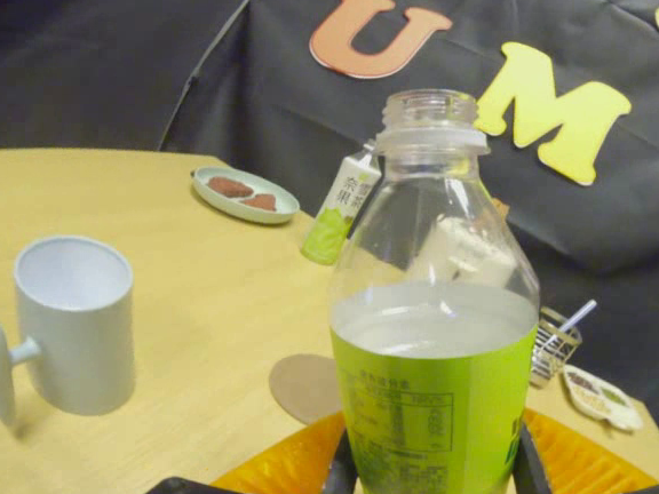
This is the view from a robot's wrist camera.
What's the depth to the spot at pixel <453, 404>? Around 0.085 metres.
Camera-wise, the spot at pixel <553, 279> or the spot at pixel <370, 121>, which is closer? The spot at pixel <553, 279> is closest.
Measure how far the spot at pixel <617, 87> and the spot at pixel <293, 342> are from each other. I'd say 0.861 metres.
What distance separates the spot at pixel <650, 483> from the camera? Close to 0.050 metres.
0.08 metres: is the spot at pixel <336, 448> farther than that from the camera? yes
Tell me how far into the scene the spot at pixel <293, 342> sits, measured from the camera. It's roughly 0.368 metres from the lens.
